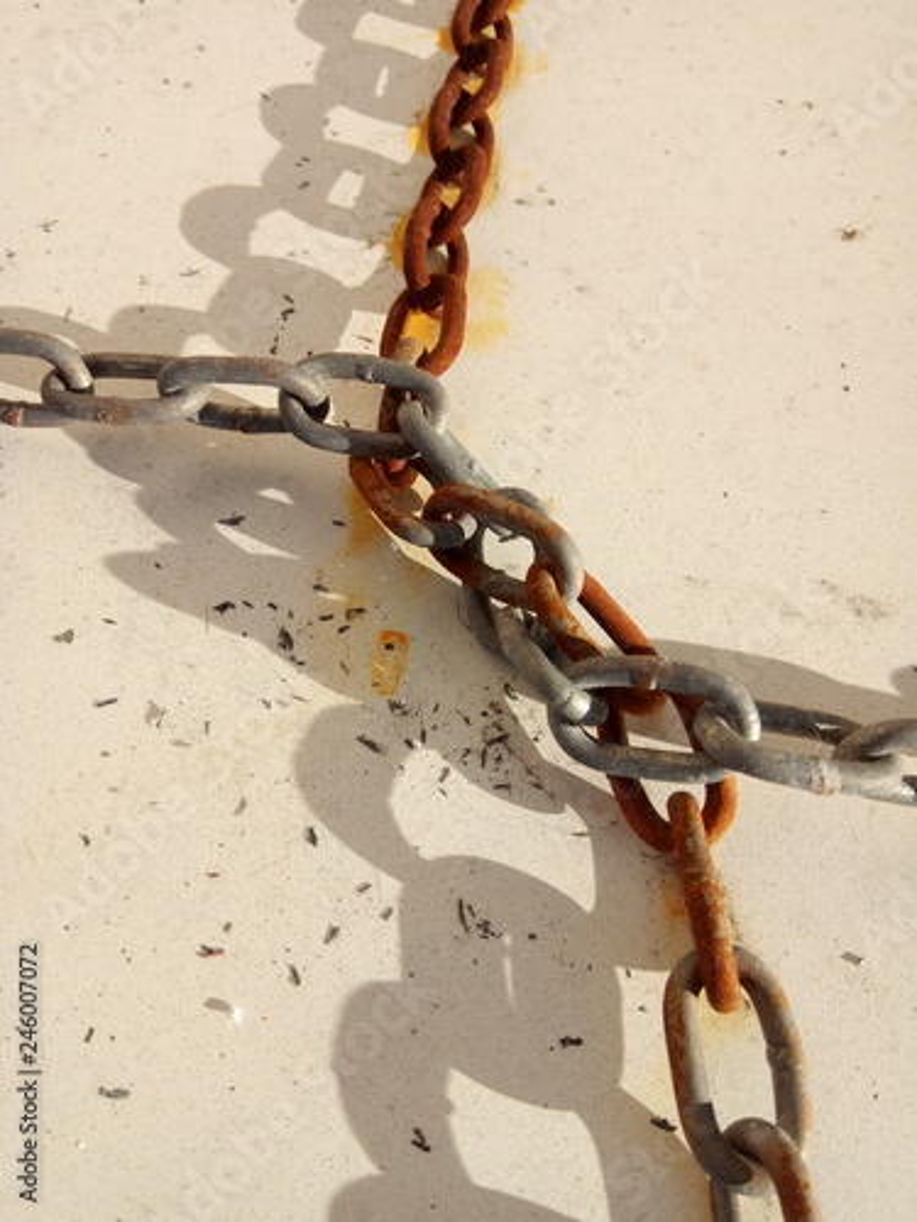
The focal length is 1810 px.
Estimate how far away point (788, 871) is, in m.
0.376
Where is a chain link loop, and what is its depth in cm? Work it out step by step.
Position in the image: (698, 1081)
Edge pixels: (734, 949), (747, 1193)
Span in the image = √((747 - 734)² + (1193 - 949)²) = 244 px
Real span ≈ 4.6 cm
Distance = focal length · real span / span in the image = 1810 · 4.6 / 244 = 34.1 cm
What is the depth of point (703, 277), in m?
0.441
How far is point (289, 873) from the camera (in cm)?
36.9
